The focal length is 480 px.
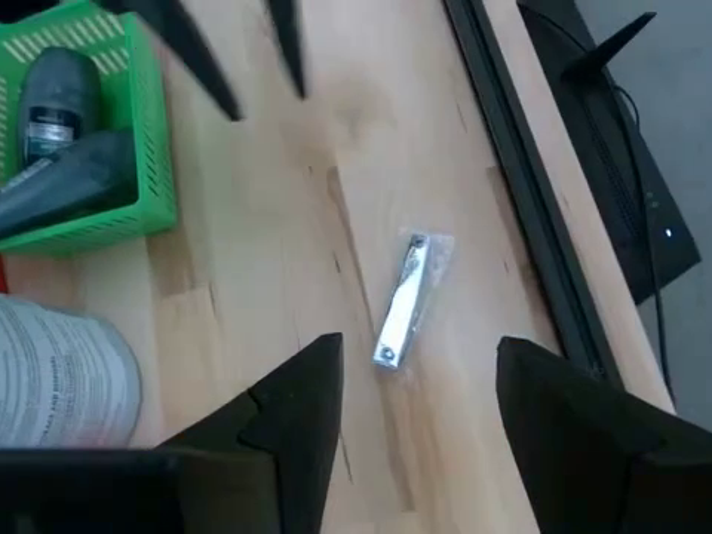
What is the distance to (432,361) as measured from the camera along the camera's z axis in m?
0.268

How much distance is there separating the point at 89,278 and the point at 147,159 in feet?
0.311

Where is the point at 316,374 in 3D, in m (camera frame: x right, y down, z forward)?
(-0.007, 0.018, 0.083)

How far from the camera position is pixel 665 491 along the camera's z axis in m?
0.052

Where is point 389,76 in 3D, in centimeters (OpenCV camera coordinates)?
(2.2, -12.7, 32.0)

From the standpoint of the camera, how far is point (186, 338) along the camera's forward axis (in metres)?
0.295

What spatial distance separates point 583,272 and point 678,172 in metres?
1.103

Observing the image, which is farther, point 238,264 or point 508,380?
point 238,264

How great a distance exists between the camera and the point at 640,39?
1.227 meters

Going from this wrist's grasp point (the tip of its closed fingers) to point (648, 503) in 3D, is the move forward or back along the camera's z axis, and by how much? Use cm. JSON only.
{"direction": "back", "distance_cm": 5.4}

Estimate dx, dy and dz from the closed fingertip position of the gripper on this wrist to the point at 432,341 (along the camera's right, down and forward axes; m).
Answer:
(0.029, 0.023, 0.162)

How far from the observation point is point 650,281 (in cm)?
60.3

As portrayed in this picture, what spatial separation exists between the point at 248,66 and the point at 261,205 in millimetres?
107

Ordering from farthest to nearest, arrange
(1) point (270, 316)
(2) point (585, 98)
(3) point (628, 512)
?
(2) point (585, 98) > (1) point (270, 316) > (3) point (628, 512)

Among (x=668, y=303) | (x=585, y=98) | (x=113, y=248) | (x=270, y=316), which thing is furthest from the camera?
(x=668, y=303)

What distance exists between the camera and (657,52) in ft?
3.969

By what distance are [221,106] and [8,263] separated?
0.237 meters

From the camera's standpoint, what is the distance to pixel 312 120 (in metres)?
0.320

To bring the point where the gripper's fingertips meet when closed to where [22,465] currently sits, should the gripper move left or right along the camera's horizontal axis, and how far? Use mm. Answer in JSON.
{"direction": "left", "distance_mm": 40}

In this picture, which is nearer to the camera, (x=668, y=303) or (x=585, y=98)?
(x=585, y=98)

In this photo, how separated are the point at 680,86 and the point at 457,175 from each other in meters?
1.228

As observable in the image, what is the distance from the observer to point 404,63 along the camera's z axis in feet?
1.052

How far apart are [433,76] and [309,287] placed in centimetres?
16.0

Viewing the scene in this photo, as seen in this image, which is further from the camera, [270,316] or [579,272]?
[270,316]

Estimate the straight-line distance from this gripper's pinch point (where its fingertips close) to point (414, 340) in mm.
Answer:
166

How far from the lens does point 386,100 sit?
315 millimetres

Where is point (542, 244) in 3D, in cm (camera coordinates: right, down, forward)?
(10.2, -1.3, 26.0)
